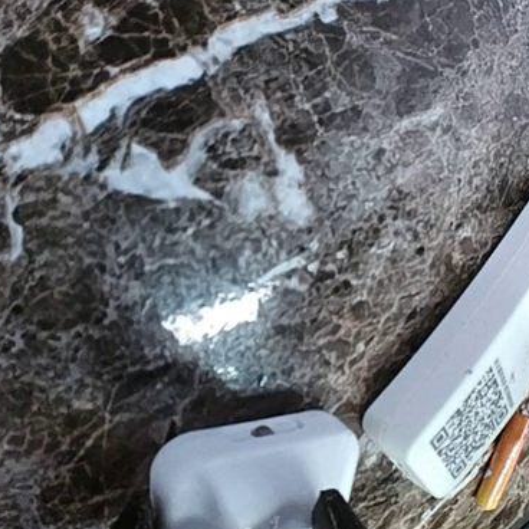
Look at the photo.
left or right: which way must the QR label located at (x=485, y=413) be moved to line up with the gripper?
a: right
b: left
-> b
Would the fingertips undershoot the level of the white casing located at (x=456, y=394) were the gripper moved 45 millimeters forward along its axis?
a: No
b: Yes
-> a
As pictured, is the orange battery located at (x=513, y=439) to the right or the left of the gripper fingers?
a: right
b: left
-> a
Hey, the place where the white casing located at (x=456, y=394) is: how would the orange battery located at (x=513, y=439) have to move to get there, in the camera's left/right, up/down and forward/back?
a: right 53 millimeters, then up 36 millimeters, then back 48 millimeters
b: left 53 millimeters, then up 36 millimeters, then back 48 millimeters
c: left 53 millimeters, then down 36 millimeters, then back 48 millimeters
d: right 53 millimeters, then down 36 millimeters, then back 48 millimeters
-> b
